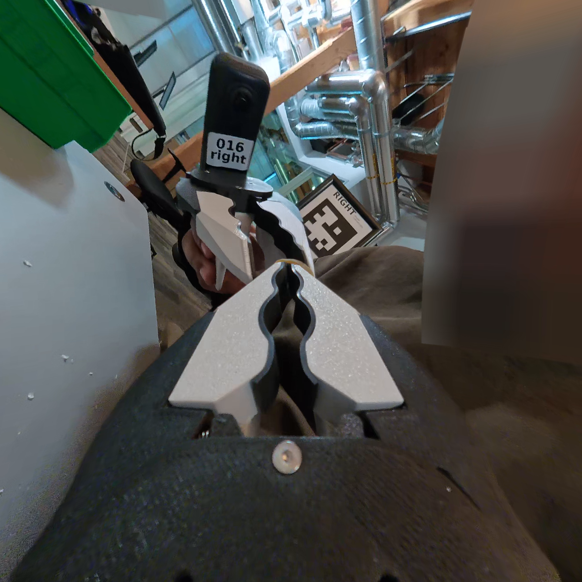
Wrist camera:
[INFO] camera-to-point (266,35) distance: 3.45 m
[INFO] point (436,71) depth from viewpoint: 2.51 m
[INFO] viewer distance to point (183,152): 2.32 m
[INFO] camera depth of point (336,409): 0.07 m
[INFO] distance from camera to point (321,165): 3.80 m
